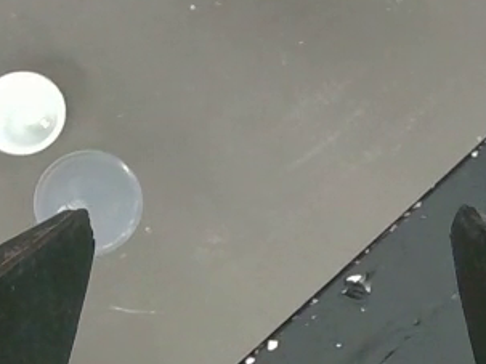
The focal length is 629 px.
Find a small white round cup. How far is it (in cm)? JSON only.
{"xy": [22, 111], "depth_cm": 34.7}
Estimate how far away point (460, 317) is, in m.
0.418
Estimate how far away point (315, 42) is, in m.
0.412
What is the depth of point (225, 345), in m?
0.394
